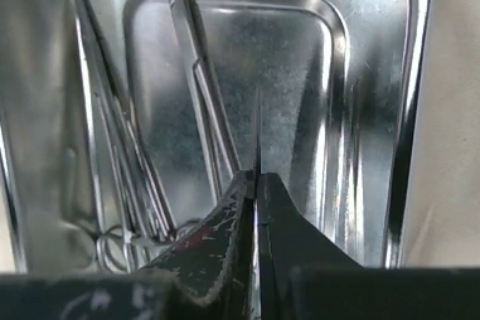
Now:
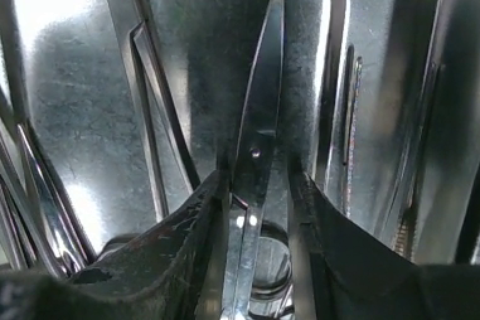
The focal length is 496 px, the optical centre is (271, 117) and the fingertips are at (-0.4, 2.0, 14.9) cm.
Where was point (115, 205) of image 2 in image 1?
[186, 186]
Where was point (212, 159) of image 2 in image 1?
[249, 157]
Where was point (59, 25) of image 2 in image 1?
[159, 52]
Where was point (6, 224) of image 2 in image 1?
[121, 192]
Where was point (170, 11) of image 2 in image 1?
[223, 45]
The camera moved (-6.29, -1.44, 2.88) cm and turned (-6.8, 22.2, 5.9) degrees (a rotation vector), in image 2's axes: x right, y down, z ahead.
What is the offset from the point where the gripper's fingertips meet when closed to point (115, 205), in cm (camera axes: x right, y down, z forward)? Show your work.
Same point in image 1: (186, 186)
Lens distortion: small
With the camera's turn undone = (186, 186) rotated by (6.8, -22.2, -5.9) degrees = (-29, 153)
Disparity in x = -29 - 115 = -144 px
Pixels from centre = -29 - 271 = -300 px
Depth = (focal length × move right - pixels from centre × move ahead) / disparity = (496 × (-6.29) - (-300) × 2.88) / (-144) = (-3119.84 - (-864)) / (-144) = -2255.84 / (-144) = 15.7 cm
Right of the camera = (x - centre x) × depth / focal length = (115 - 271) × 15.7 / 496 = -4.9 cm
Down from the camera = (y - centre y) × depth / focal length = (205 - 117) × 15.7 / 496 = 2.8 cm
Offset = (right, down, depth) - fingertips = (-4.9, 2.8, 15.7) - (-0.4, 2.0, 14.9) = (-4.5, 0.8, 0.8) cm
Between the fingers? maybe
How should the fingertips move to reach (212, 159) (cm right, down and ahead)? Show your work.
Same point in image 1: (249, 157)
Lens distortion: small
With the camera's turn undone = (249, 157) rotated by (6.8, -22.2, -5.9) degrees = (45, 111)
Disparity in x = 45 - 212 = -167 px
Pixels from centre = 45 - 271 = -226 px
Depth = (focal length × move right - pixels from centre × move ahead) / disparity = (496 × (-6.29) - (-226) × 2.88) / (-167) = (-3119.84 - (-650.88)) / (-167) = -2468.96 / (-167) = 14.8 cm
Right of the camera = (x - centre x) × depth / focal length = (212 - 271) × 14.8 / 496 = -1.8 cm
Down from the camera = (y - centre y) × depth / focal length = (159 - 117) × 14.8 / 496 = 1.3 cm
Offset = (right, down, depth) - fingertips = (-1.8, 1.3, 14.8) - (-0.4, 2.0, 14.9) = (-1.4, -0.7, -0.1) cm
Between the fingers? maybe
